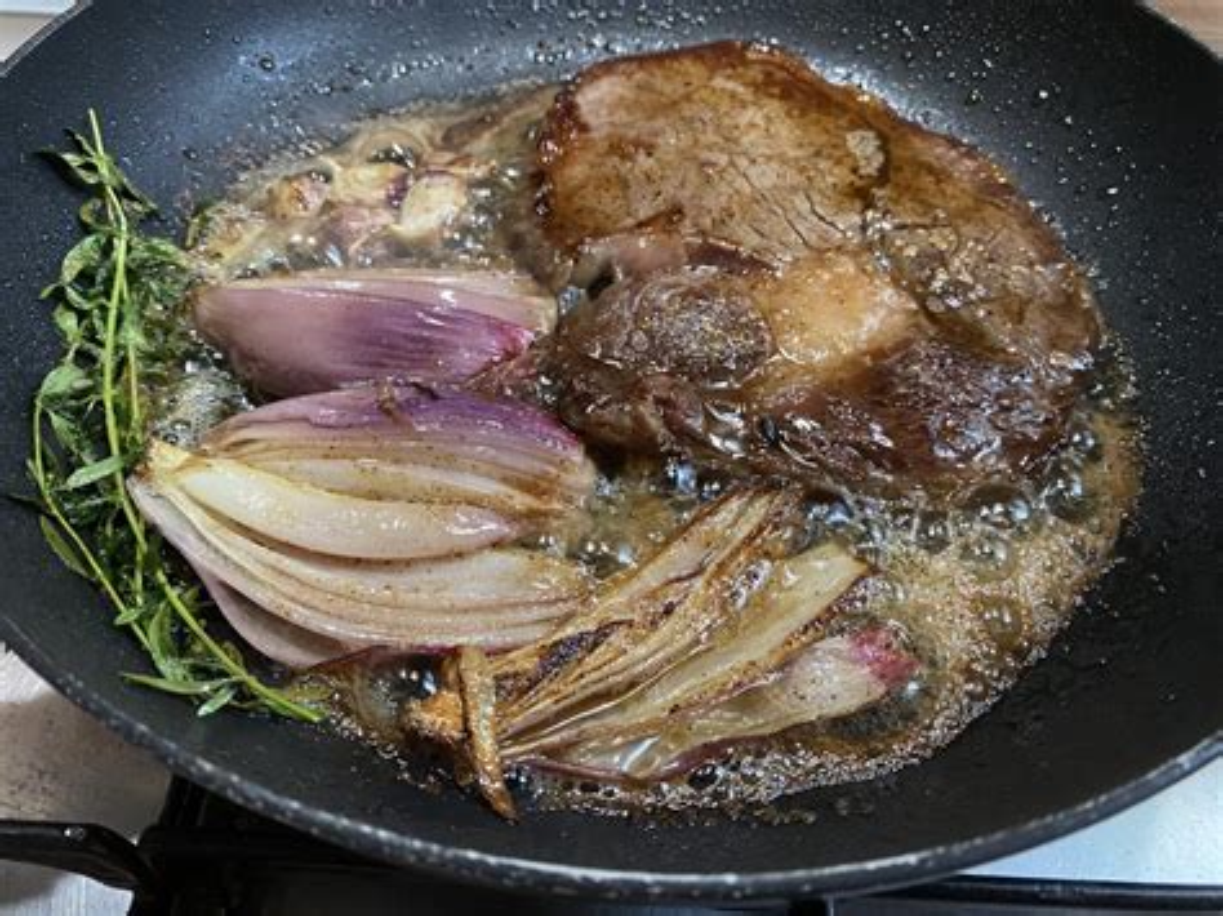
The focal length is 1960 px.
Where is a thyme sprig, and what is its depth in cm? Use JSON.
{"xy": [112, 437], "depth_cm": 38.9}
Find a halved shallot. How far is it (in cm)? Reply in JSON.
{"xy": [372, 519], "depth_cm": 39.0}
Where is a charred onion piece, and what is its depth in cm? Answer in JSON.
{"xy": [669, 646], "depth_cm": 38.3}
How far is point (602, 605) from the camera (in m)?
0.39
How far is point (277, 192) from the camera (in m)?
0.47
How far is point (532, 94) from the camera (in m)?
0.51
